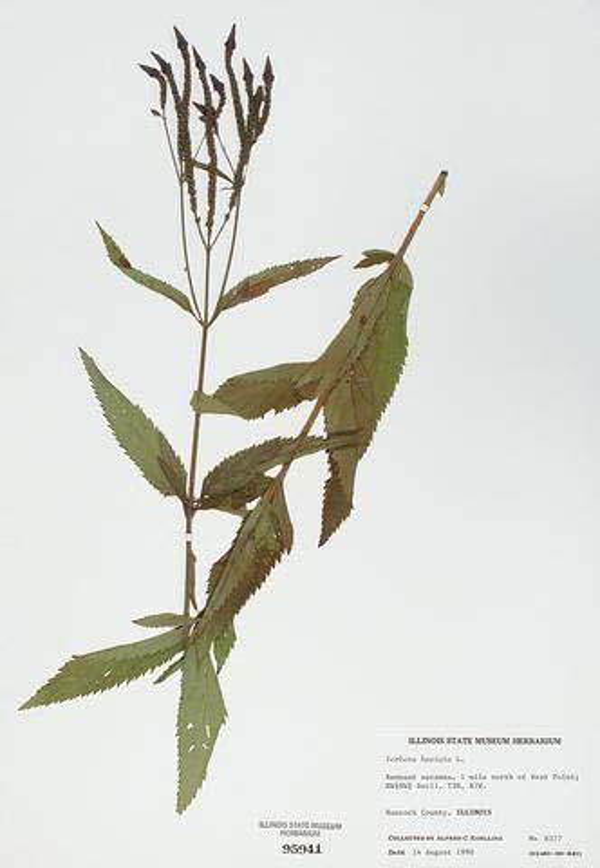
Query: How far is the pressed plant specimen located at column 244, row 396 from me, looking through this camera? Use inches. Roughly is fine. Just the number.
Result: 29
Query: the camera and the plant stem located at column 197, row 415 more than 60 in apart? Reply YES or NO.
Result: NO
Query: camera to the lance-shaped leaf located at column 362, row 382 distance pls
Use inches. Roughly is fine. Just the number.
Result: 29
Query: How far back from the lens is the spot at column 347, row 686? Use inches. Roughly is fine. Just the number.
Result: 30
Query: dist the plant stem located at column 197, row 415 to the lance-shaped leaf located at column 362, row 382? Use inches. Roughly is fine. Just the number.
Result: 3
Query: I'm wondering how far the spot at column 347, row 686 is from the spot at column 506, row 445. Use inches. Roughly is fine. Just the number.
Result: 6
